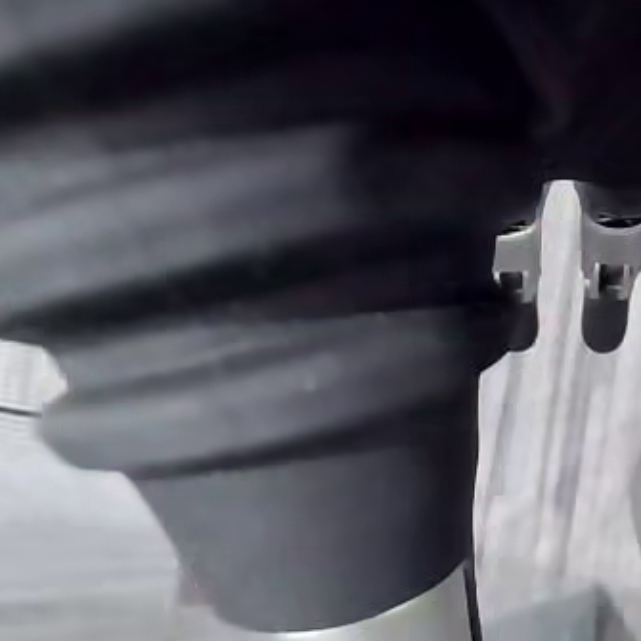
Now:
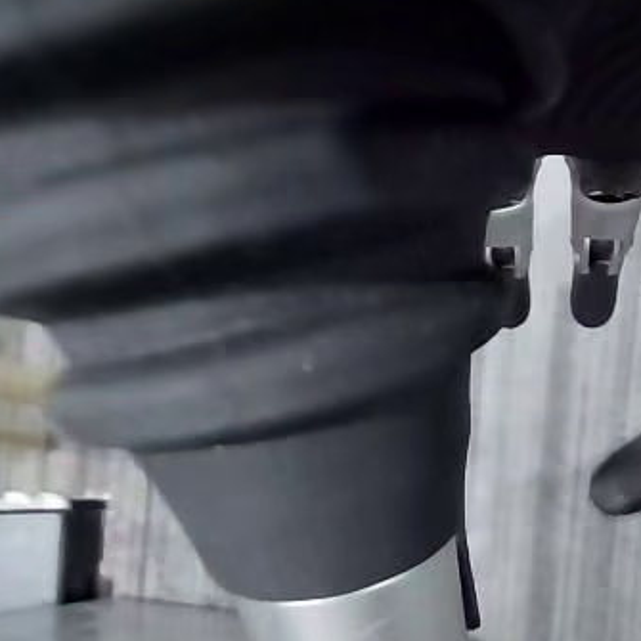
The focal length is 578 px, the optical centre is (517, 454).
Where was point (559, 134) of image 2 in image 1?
on the gripper
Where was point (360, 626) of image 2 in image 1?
moved
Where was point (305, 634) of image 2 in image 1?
on the gripper
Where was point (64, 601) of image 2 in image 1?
hidden
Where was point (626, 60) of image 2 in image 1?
on the gripper
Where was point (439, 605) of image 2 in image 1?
on the gripper
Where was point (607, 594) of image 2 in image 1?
out of view
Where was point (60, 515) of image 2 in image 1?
hidden
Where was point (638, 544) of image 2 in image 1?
out of view
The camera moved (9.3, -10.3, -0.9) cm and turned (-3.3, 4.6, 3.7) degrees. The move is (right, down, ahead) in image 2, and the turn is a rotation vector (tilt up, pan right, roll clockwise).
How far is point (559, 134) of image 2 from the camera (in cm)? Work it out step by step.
Same point in image 1: it moves with the camera, so can't triangulate
Estimated depth ≈ 7.8 cm
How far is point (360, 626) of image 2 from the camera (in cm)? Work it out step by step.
Same point in image 1: it moved, so can't triangulate
Estimated depth ≈ 6.1 cm
